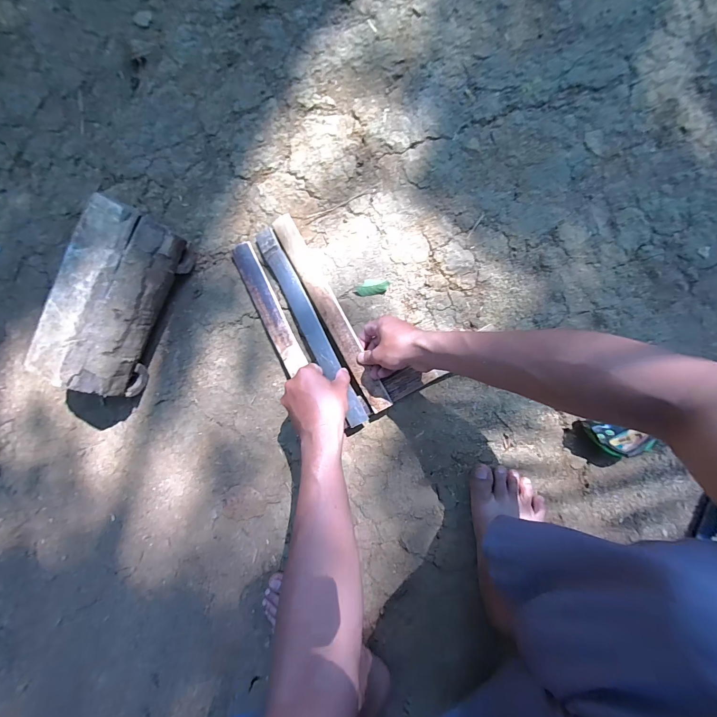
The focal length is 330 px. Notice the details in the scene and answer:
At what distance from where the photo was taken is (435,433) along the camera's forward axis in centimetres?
51.8

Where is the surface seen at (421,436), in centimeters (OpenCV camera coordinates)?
(10.0, 12.5, 52.1)

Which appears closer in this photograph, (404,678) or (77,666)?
(404,678)

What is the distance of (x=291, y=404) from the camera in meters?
0.433

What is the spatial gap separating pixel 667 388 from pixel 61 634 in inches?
40.80

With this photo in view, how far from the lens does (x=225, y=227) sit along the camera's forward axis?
22.63 inches

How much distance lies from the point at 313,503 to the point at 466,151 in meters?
0.552

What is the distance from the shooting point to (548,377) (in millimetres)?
301

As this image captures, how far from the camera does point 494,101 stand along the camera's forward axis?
51.6cm

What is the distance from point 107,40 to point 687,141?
0.986 metres

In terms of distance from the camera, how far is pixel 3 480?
2.172 feet

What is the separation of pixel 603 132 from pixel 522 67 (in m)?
0.156

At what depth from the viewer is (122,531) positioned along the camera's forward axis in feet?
2.073

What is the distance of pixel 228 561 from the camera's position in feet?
1.903

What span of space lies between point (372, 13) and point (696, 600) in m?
0.777

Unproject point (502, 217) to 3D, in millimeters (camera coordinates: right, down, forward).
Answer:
(222, -216, 515)

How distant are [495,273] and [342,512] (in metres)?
0.413

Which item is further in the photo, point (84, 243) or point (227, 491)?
point (227, 491)

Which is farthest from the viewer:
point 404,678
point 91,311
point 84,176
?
point 84,176

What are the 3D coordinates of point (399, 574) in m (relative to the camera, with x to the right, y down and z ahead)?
(0.064, 0.341, 0.516)

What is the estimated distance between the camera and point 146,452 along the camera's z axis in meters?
0.607

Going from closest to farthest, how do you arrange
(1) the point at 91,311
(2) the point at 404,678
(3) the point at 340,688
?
(3) the point at 340,688
(1) the point at 91,311
(2) the point at 404,678

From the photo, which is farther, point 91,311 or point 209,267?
point 209,267
